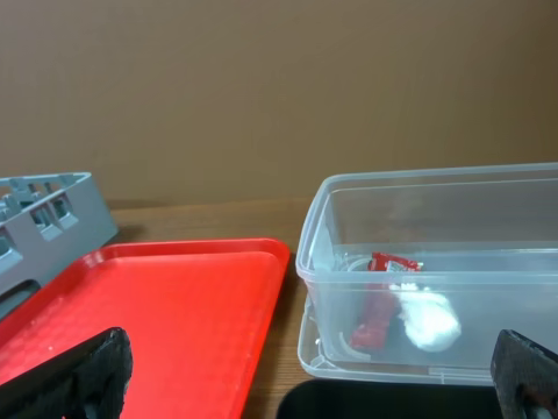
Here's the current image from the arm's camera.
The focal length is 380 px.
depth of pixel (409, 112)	53.6cm
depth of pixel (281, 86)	55.9cm
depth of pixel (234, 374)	31.9cm
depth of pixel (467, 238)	40.0cm
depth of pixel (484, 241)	39.7cm
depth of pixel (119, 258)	53.6cm
